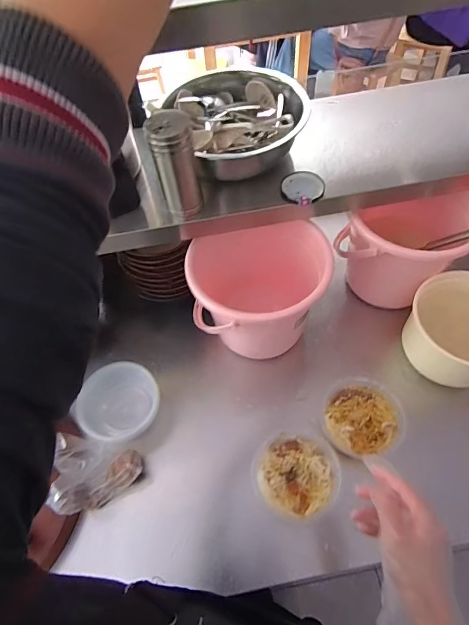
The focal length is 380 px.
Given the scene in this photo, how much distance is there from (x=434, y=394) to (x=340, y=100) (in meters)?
0.633

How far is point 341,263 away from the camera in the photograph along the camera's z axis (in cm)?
90.2

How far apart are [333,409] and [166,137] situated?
53.6 cm

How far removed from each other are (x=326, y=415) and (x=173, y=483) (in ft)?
1.048

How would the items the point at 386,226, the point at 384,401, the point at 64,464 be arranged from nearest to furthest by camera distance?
the point at 64,464
the point at 384,401
the point at 386,226

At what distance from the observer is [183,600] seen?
258 mm

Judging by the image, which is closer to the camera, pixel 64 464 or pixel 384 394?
pixel 64 464

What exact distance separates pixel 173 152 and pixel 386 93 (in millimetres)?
504

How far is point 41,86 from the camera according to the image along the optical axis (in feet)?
0.551

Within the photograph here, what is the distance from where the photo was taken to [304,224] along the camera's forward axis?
2.225ft

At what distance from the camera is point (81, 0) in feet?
0.577

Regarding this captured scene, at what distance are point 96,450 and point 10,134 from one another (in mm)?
616

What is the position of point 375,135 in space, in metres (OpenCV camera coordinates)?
(0.260, -0.327, 0.706)

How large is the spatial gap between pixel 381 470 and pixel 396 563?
0.093 meters

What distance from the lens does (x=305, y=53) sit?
6.743 feet

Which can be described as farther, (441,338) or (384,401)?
(441,338)

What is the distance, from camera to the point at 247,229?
0.704m

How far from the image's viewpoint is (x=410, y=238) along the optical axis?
80.3 cm

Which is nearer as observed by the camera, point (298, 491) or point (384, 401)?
point (298, 491)

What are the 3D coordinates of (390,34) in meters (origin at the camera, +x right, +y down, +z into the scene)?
(0.840, -1.493, 2.055)

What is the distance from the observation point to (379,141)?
0.692m

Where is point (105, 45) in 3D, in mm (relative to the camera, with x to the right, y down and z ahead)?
(-64, -133, 190)

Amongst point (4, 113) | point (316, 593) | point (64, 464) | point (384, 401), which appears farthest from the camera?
point (316, 593)
